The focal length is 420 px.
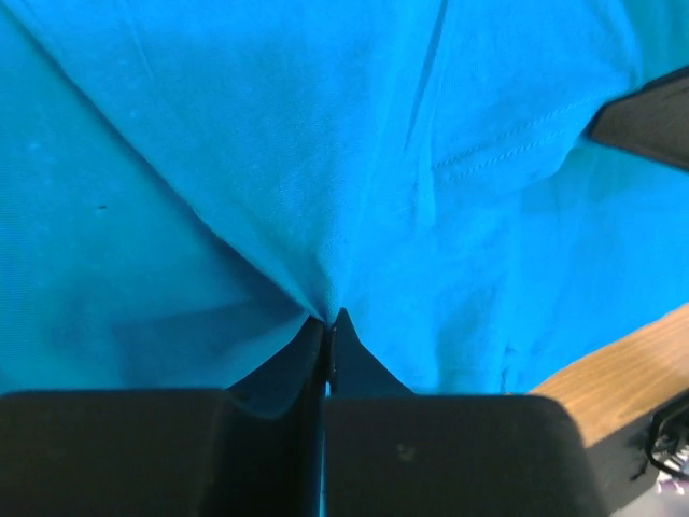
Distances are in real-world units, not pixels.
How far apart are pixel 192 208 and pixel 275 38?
0.057 meters

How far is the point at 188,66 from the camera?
117 mm

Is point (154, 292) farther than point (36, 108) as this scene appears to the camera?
Yes

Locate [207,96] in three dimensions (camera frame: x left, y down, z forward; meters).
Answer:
(0.041, -0.049, 0.121)

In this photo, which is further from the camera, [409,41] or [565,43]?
[565,43]

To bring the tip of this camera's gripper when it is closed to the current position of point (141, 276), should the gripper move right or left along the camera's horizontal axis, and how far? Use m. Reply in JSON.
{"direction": "left", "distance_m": 0.057}

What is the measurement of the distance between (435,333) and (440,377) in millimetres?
26

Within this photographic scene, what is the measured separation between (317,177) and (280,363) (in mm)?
72

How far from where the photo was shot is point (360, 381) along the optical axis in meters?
0.082

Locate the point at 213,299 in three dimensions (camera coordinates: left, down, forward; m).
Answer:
(0.045, 0.012, 0.140)

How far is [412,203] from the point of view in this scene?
0.553ft

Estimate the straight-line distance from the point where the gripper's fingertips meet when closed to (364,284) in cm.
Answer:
2.7

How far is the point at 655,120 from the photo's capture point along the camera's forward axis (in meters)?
0.149

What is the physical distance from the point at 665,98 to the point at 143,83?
0.169 m

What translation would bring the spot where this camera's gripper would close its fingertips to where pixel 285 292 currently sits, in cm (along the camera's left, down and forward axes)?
(1.6, -0.6, 0.2)

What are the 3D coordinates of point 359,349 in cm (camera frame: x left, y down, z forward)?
(-0.3, 2.1, 10.2)

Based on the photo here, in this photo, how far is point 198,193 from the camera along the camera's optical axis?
12.7cm

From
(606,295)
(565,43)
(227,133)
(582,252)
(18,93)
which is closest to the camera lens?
(18,93)

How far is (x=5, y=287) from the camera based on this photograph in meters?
0.112

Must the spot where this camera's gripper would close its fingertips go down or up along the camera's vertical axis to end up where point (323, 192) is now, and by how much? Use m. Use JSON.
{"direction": "up", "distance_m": 0.041}

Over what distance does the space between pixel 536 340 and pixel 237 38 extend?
21.5 cm

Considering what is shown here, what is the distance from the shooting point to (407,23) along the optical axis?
0.143m

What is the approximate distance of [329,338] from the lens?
113mm

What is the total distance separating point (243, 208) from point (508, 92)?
118mm

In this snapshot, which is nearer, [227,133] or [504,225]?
[227,133]

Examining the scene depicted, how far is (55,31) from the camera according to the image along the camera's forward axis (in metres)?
0.100

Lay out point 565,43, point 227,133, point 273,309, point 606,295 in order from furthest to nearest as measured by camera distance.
point 606,295
point 565,43
point 273,309
point 227,133
